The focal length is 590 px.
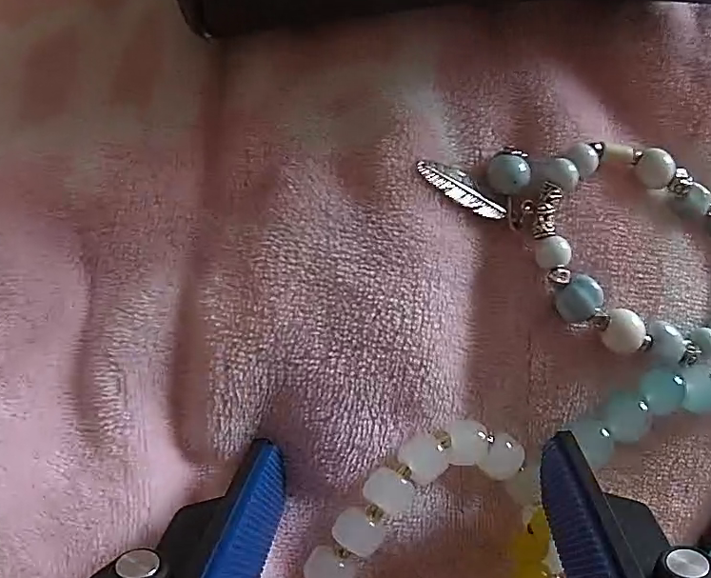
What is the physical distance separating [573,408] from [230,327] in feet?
0.246

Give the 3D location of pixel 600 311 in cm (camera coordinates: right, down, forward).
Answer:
(5.4, 0.5, 12.1)

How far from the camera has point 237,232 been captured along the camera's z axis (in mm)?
118

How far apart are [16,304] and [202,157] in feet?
0.164

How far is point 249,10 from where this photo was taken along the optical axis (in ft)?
0.348

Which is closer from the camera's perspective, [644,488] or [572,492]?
[572,492]

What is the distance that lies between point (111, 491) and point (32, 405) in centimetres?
2.4

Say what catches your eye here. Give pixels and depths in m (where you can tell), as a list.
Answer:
- silver feather charm (461, 192): 0.123 m
- light blue bead bracelet (699, 401)
- white bead bracelet (413, 564)

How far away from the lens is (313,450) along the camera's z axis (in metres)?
0.111

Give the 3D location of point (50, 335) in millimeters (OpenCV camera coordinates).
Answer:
(-63, 9, 108)

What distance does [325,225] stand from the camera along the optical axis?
119mm

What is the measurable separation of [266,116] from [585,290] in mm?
78

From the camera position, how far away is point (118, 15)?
0.117 meters

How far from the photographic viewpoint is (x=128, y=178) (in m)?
0.116

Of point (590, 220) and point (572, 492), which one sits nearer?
point (572, 492)

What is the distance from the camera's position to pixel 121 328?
112 mm

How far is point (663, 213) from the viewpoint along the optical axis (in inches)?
4.98
